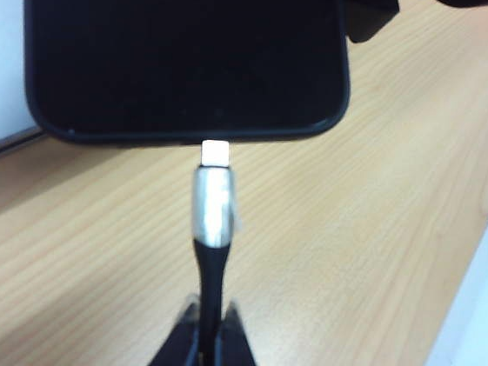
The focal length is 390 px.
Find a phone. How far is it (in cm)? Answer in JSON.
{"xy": [186, 40], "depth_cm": 9.6}
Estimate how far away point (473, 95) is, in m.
0.398
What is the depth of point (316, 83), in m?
0.100
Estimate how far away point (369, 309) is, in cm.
21.0
